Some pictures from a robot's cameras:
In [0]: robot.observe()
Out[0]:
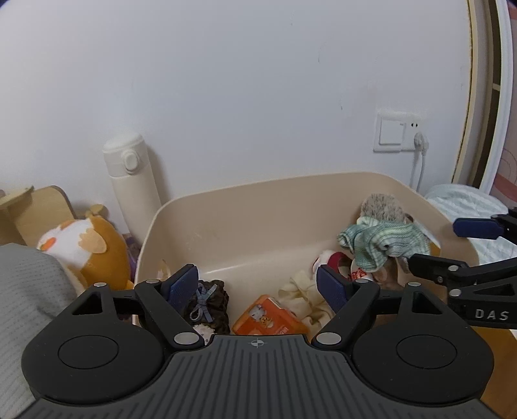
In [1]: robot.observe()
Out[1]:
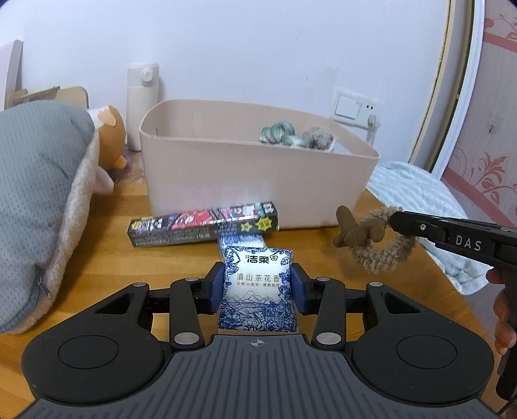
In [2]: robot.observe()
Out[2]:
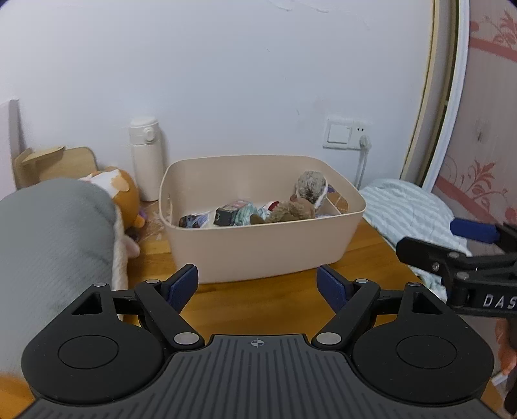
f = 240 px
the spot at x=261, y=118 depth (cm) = 53.9
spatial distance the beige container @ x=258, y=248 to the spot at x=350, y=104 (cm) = 50.7
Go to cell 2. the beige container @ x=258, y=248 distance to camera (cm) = 29.9
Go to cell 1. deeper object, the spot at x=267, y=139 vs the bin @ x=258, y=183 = spot at x=267, y=139
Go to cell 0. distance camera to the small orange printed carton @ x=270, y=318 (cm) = 20.2
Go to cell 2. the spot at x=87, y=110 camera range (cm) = 39.3
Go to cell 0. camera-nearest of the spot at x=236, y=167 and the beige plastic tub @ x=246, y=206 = beige plastic tub @ x=246, y=206
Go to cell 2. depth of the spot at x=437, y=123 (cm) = 66.7
